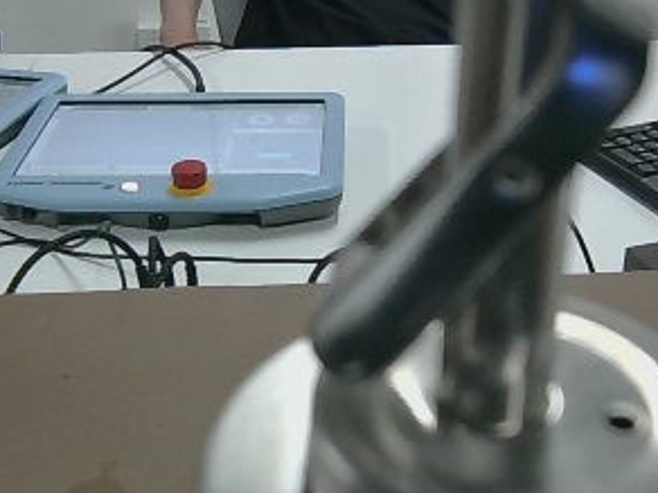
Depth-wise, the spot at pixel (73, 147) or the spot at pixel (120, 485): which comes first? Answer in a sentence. The nearer to the camera, of the spot at pixel (73, 147) and the spot at pixel (120, 485), is the spot at pixel (120, 485).
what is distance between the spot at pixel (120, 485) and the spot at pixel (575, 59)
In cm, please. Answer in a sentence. The Euclidean distance from the spot at pixel (120, 485) to the spot at pixel (575, 59) measures 36.5 centimeters.
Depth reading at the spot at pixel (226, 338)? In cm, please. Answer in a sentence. The camera's distance to the spot at pixel (226, 338) comes out to 54.8 centimeters.
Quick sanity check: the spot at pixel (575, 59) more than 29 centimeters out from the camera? No
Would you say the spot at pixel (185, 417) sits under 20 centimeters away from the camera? No
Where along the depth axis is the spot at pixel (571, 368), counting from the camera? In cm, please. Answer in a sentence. Looking through the camera, the spot at pixel (571, 368) is about 17.3 centimeters away.
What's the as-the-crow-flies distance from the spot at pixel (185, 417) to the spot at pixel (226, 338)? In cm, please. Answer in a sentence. The straight-line distance between the spot at pixel (185, 417) and the spot at pixel (226, 338) is 6.5 centimeters.
